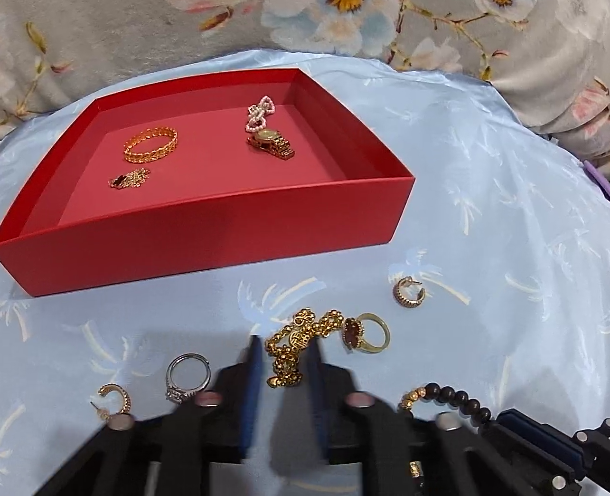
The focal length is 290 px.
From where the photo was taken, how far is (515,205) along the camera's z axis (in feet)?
0.768

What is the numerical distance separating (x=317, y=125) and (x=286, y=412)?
0.809 ft

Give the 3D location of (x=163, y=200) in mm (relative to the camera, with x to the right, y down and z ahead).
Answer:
(-101, -35, 191)

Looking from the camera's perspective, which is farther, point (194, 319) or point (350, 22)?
point (350, 22)

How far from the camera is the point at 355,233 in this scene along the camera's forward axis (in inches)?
6.44

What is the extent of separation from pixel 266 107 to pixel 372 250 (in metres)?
0.205

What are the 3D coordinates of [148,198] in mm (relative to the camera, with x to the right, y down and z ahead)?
(-115, -38, 192)

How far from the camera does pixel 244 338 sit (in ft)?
0.419

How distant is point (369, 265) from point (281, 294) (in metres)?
0.054

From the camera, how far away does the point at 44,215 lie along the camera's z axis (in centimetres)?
14.7

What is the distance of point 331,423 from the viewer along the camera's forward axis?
0.232 feet

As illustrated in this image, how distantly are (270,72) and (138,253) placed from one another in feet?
0.856

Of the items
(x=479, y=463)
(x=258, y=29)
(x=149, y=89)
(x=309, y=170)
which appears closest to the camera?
(x=479, y=463)

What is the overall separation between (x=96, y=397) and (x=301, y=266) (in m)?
0.127

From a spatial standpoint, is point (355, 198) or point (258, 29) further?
point (258, 29)

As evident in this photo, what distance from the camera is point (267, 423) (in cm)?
10.2

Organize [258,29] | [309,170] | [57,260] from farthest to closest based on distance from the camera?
1. [258,29]
2. [309,170]
3. [57,260]

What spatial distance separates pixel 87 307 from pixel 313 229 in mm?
134

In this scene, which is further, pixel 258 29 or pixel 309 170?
pixel 258 29

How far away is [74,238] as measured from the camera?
107 millimetres

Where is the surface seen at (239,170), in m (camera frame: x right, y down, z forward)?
(-0.051, -0.061, 0.220)

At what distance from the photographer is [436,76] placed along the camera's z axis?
446 mm

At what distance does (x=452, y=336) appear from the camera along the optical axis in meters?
0.137
